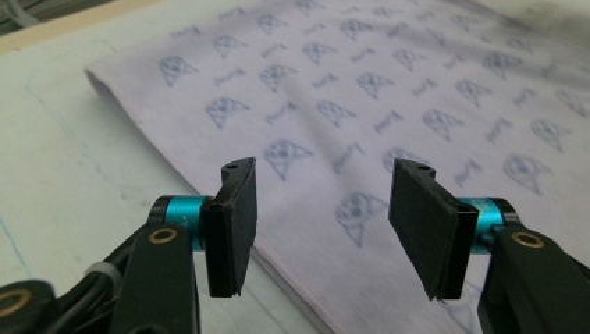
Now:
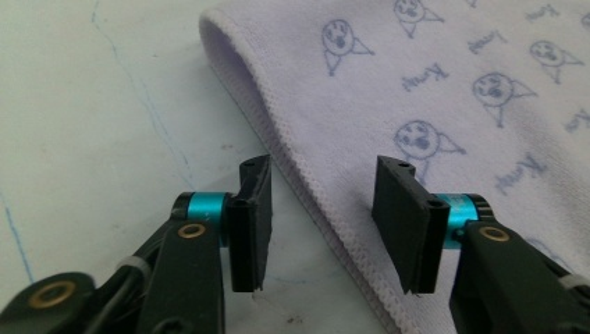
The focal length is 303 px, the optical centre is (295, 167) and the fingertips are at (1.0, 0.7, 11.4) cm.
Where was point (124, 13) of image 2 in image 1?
[46, 81]
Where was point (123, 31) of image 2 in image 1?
[46, 90]
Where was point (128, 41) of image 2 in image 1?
[49, 95]
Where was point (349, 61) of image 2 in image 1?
[183, 78]
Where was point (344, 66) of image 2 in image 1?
[179, 81]
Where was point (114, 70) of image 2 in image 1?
[41, 111]
